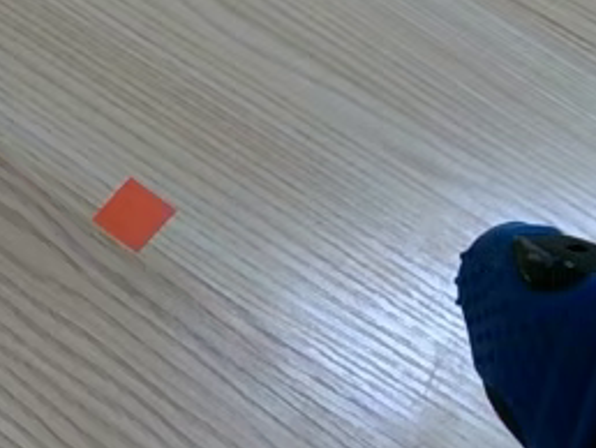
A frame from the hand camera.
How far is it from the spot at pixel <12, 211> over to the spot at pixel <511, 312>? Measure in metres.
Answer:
0.214 m
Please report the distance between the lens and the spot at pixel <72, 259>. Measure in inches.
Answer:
11.2 in
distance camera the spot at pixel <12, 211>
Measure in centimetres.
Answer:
28.6 cm
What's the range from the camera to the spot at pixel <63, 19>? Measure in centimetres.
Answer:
31.7 cm
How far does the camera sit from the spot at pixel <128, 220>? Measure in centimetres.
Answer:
29.4 cm
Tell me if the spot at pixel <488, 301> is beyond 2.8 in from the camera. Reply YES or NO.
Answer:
YES
